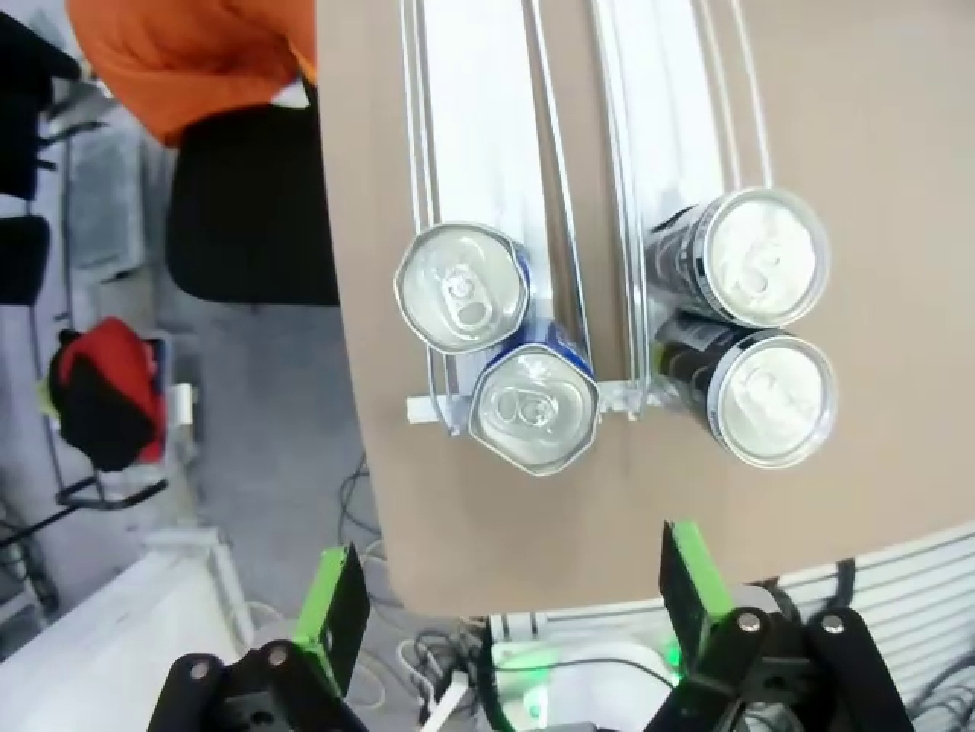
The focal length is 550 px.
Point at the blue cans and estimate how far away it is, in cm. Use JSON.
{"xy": [533, 403], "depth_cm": 21.4}
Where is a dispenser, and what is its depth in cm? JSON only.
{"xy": [488, 138], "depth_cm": 32.3}
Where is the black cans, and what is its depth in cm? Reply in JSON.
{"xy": [770, 397], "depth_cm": 20.1}
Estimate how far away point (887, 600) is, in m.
0.513
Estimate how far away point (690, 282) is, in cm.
22.1
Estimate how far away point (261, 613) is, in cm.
147.2
